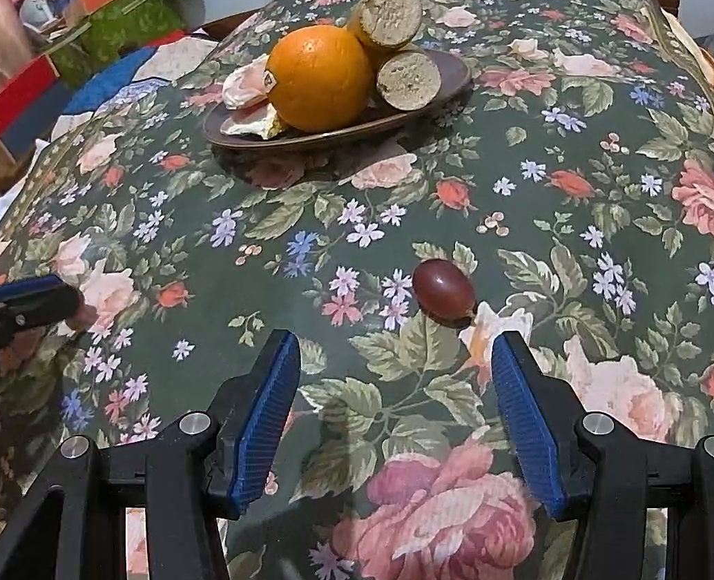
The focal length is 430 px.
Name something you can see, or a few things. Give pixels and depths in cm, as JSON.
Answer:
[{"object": "dark green floral cloth", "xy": [612, 206], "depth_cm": 18.5}]

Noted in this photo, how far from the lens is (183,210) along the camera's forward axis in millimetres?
251

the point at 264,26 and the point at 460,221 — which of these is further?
the point at 264,26

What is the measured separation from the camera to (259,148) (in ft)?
0.720

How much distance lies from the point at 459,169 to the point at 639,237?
0.100 meters

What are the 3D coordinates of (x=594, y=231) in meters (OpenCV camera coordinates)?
(0.109, -0.025, 0.175)

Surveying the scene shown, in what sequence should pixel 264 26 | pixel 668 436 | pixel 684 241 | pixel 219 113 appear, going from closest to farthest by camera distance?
pixel 668 436 < pixel 684 241 < pixel 219 113 < pixel 264 26

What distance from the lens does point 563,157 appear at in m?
0.203

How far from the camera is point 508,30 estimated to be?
324 millimetres

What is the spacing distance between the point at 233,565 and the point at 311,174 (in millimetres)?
202

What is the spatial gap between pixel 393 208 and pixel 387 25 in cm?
9.6

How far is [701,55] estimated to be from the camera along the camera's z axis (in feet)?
1.167

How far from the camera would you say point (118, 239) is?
0.814 feet

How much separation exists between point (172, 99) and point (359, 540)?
0.392m

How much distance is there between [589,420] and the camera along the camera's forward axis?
0.073 metres

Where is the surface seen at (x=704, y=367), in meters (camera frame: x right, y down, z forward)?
(0.143, 0.038, 0.133)

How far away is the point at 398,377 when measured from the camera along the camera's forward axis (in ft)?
0.507

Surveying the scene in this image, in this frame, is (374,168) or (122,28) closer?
(374,168)
